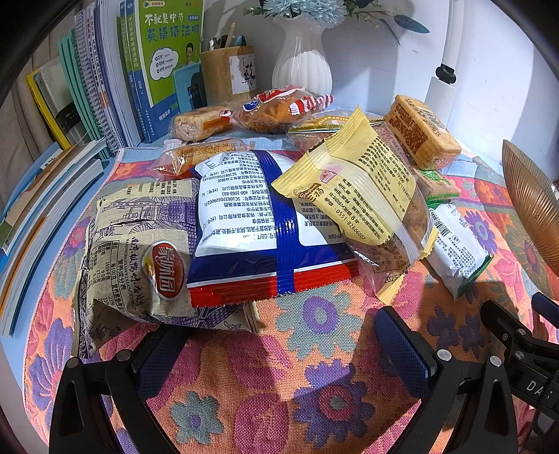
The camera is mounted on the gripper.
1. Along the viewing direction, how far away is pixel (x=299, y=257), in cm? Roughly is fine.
9
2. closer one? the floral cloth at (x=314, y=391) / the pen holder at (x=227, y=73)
floral cloth
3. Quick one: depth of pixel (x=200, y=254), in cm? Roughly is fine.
7
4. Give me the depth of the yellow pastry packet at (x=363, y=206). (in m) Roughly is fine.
0.08
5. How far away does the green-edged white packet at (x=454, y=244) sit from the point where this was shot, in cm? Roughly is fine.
11
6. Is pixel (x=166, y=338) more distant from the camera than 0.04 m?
Yes
